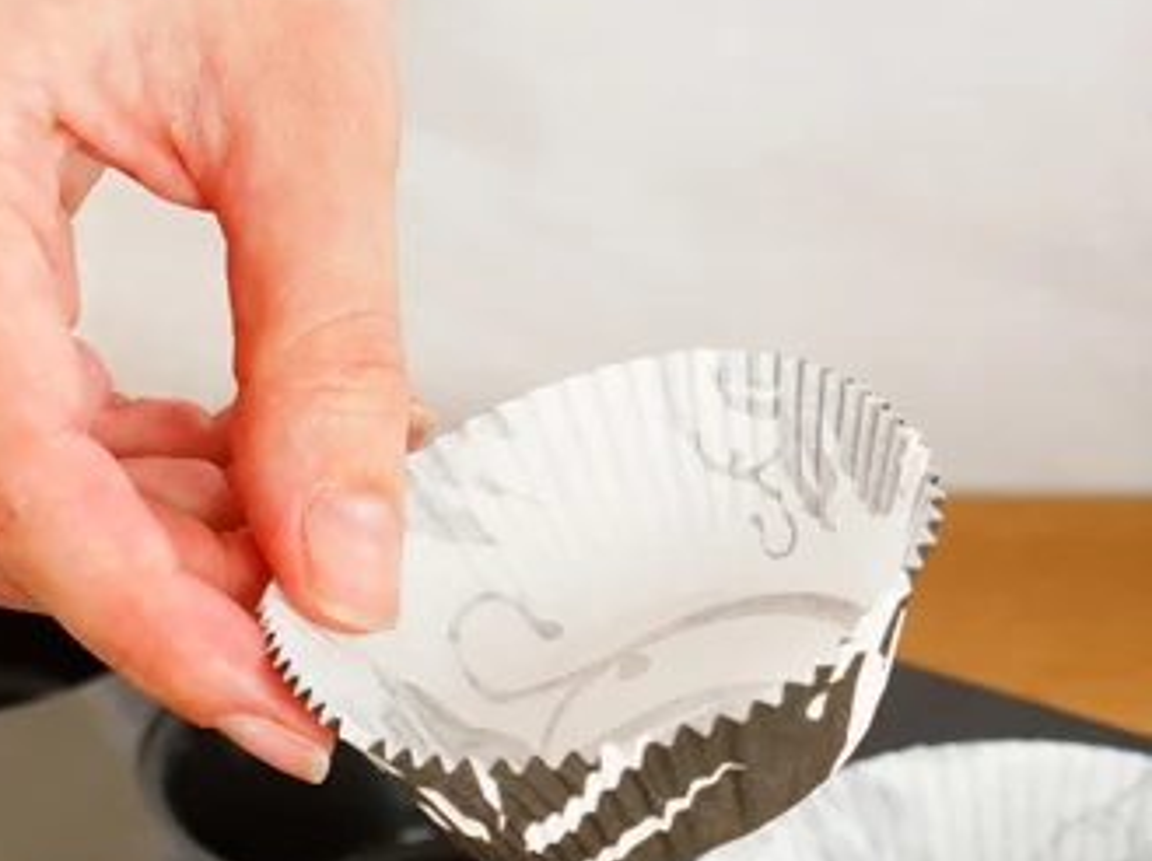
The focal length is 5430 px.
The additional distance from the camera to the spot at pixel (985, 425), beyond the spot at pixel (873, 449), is seventeen centimetres.
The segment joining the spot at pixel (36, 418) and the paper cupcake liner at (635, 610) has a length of seven centimetres.
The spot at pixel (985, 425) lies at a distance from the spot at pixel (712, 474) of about sixteen centimetres.
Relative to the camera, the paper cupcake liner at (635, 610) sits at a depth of fifty-nine centimetres.
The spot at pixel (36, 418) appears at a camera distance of fifty-five centimetres.
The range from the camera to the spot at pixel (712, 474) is fifty-eight centimetres.
